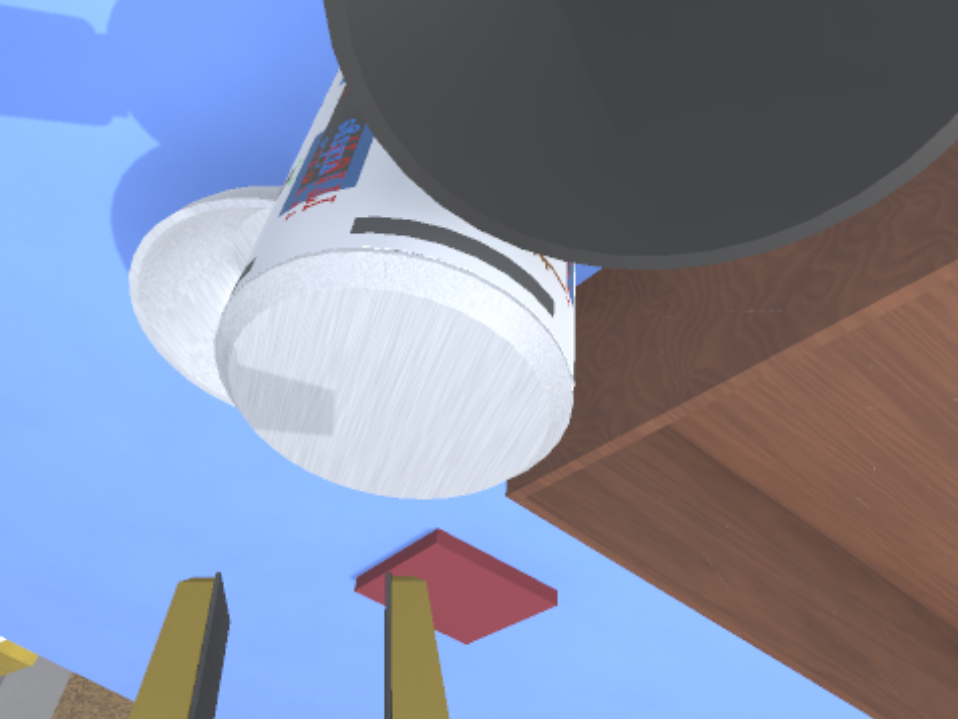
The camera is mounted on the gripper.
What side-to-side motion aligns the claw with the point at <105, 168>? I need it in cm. It's 8.6 centimeters left.
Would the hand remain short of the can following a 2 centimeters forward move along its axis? Yes.
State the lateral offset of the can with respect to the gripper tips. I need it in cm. I'd say 1.4 centimeters right.
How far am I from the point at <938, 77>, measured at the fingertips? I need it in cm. That's about 11.6 centimeters.
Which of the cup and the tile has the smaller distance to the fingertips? Looks like the cup.
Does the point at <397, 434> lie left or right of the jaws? The point at <397, 434>? right.
